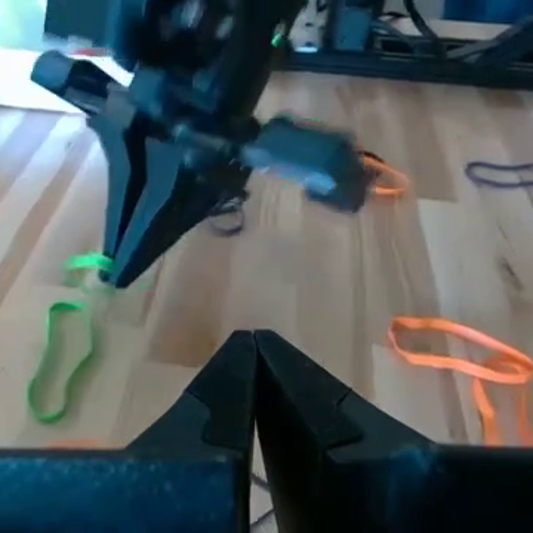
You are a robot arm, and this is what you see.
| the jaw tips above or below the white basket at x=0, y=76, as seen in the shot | below |
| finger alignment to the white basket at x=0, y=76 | left: 0.201 m, up: 0.074 m |
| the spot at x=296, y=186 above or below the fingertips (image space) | above |
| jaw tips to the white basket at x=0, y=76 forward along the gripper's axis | 0.360 m |
